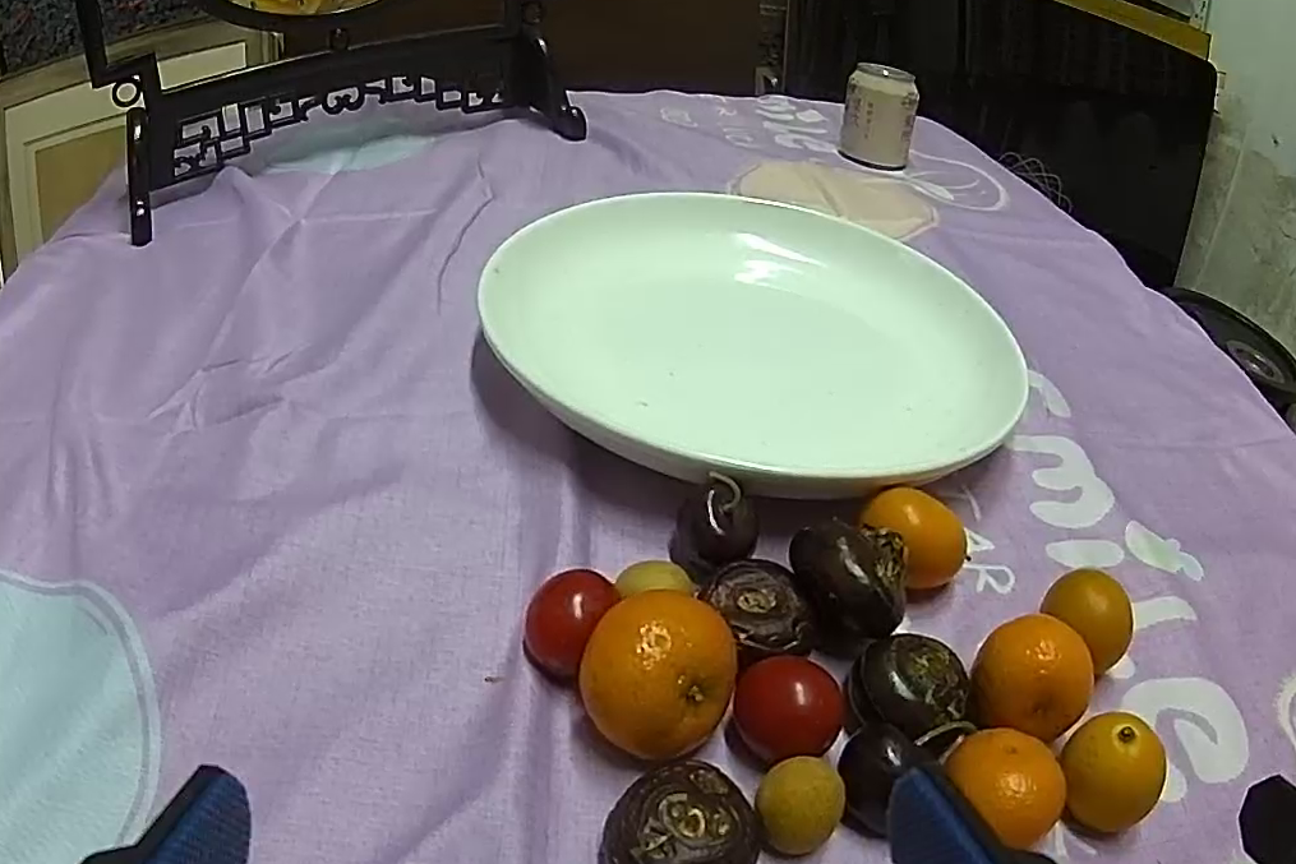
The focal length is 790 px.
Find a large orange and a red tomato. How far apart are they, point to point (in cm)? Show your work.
Large orange: pixel (659, 675), depth ≈ 19.4 cm
Red tomato: pixel (791, 710), depth ≈ 20.1 cm
Gap in the image plane ≈ 3.9 cm
Depth gap = 20.1 - 19.4 = 0.7 cm
Distance = √(gap in the image plane² + depth gap²) = √(3.9² + 0.7²) = 4.0 cm
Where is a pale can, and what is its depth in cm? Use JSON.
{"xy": [880, 114], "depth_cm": 56.2}
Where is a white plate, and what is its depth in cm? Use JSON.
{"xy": [567, 337], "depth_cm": 35.4}
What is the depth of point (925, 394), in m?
0.332
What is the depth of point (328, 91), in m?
0.555
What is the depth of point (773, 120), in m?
0.678
